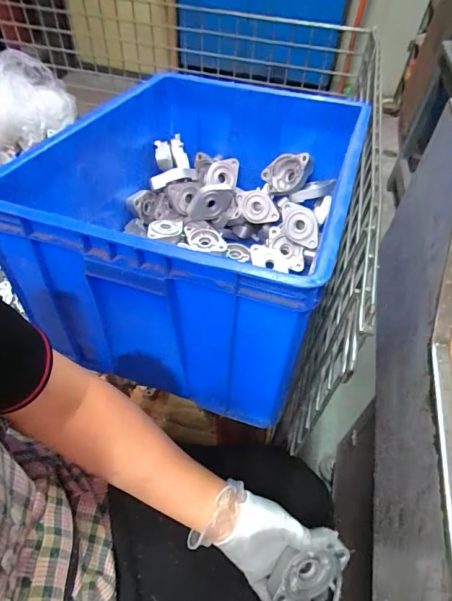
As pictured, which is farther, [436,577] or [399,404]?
[399,404]

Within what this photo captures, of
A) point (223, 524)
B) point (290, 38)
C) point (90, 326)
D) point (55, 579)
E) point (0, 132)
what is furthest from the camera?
point (0, 132)

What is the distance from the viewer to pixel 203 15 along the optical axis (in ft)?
3.395

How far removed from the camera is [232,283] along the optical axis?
15.06 inches

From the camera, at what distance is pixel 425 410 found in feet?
1.080

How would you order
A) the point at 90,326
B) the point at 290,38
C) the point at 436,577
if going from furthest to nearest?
the point at 290,38 → the point at 90,326 → the point at 436,577

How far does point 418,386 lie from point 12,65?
1391 mm

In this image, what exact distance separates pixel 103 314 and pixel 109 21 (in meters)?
0.995

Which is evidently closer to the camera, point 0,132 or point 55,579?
point 55,579

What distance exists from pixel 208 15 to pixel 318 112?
1.747 ft

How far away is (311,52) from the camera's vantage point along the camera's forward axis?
3.468ft

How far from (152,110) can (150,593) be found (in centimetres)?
76.8

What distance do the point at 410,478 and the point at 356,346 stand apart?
122 millimetres

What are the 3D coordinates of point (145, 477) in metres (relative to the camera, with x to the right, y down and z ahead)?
(-0.084, 0.186, 0.392)

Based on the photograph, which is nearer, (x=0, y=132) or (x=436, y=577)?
(x=436, y=577)

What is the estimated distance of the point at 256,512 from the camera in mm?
423

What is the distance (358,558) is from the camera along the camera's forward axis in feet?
2.445

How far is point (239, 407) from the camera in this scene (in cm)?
53.5

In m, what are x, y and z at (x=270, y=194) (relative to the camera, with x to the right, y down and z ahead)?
(0.091, -0.216, 0.793)

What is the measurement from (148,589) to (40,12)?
1.420 meters

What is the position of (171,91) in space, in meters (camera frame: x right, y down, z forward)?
(-0.105, -0.397, 0.746)

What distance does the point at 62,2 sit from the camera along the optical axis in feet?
3.596

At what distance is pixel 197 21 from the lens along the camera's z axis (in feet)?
3.455
